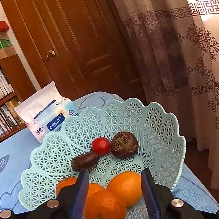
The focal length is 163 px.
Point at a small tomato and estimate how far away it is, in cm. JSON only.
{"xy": [100, 144], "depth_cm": 23.9}
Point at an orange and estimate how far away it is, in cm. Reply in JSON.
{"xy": [105, 211], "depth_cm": 12.1}
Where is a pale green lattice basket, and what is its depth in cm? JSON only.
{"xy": [157, 128], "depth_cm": 20.5}
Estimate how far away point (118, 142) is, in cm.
22.1
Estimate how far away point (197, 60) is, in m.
0.633
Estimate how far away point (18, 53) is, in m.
1.014
